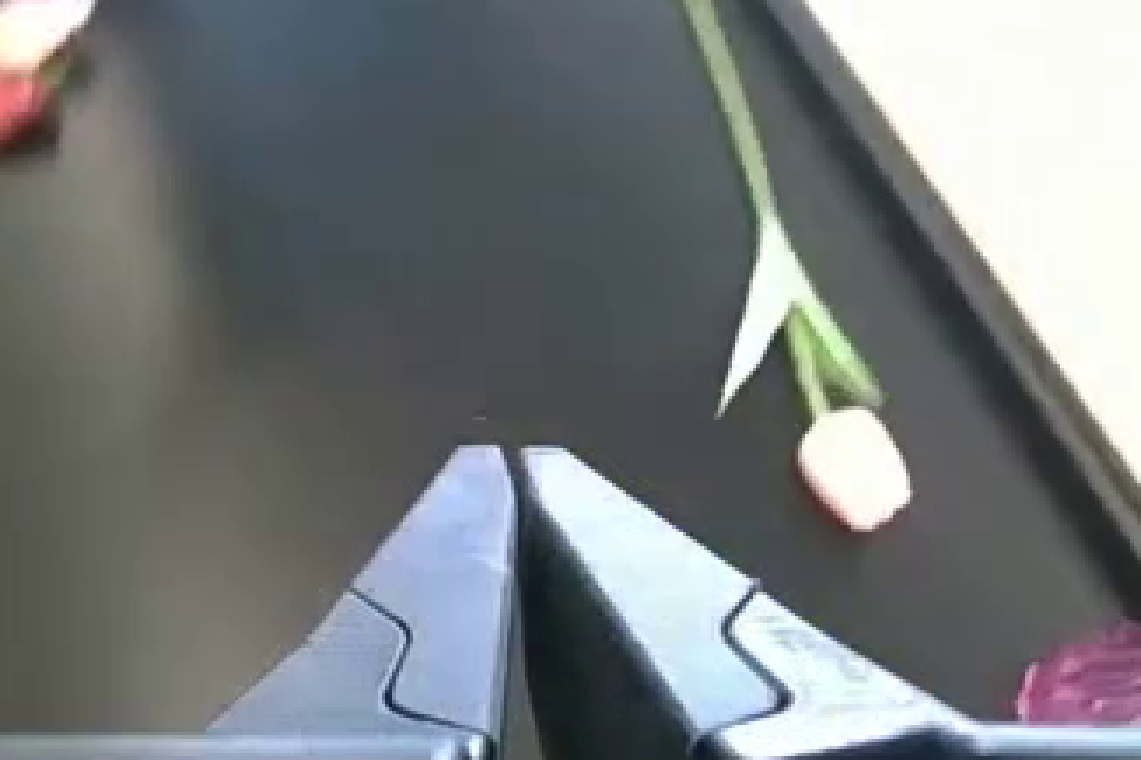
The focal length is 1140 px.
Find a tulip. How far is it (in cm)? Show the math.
Position in the image: (845, 457)
Opposite edges: (816, 419), (890, 512)
Apparent size = sqrt((890 - 816)^2 + (512 - 419)^2) = 119 px
Actual size ≈ 4.7 cm
Distance = focal length * actual size / apparent size = 1140 * 4.7 / 119 = 45.0 cm
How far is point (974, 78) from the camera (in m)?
1.599
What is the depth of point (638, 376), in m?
0.519
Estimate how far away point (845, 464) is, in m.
0.466
